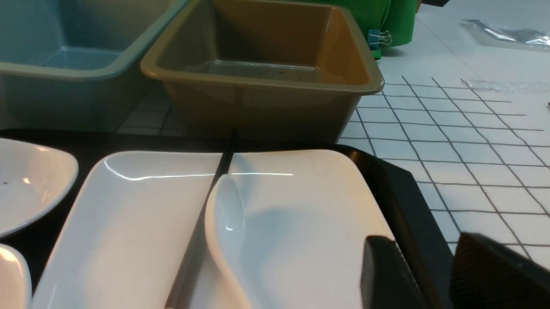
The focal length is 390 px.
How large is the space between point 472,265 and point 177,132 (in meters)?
0.382

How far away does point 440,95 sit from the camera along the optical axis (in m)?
0.581

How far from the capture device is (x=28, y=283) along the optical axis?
240 mm

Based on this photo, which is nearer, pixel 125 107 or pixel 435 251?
pixel 435 251

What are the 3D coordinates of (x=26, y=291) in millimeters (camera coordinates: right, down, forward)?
(-154, 78, 235)

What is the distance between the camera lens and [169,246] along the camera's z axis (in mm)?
293

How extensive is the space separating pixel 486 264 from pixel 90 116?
0.386 metres

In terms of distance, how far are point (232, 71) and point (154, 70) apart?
248mm

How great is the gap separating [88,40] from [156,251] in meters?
0.449

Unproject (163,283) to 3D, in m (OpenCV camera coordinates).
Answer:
(-0.082, 0.083, 0.268)

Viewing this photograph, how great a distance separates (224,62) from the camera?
61.4cm

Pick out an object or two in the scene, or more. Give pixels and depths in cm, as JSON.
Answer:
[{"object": "plate", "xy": [129, 214], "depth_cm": 31.4}]

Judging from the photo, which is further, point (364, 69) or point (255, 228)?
point (364, 69)

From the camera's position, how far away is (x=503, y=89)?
24.15 inches

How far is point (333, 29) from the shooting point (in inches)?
22.71

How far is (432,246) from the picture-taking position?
0.286m

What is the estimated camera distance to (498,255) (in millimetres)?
95

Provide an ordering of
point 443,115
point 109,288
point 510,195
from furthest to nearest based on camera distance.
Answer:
point 443,115
point 510,195
point 109,288
